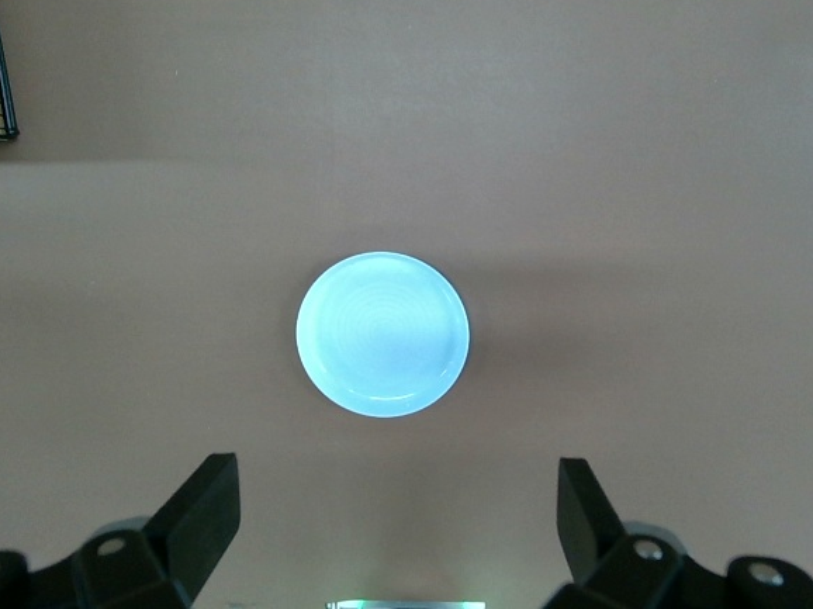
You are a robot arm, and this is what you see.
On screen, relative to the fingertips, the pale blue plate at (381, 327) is higher.
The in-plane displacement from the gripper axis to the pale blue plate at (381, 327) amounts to 4.8 cm to the left and 4.9 cm down.
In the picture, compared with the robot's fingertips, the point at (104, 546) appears lower.
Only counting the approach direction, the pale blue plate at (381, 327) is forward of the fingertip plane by 43.2 cm.
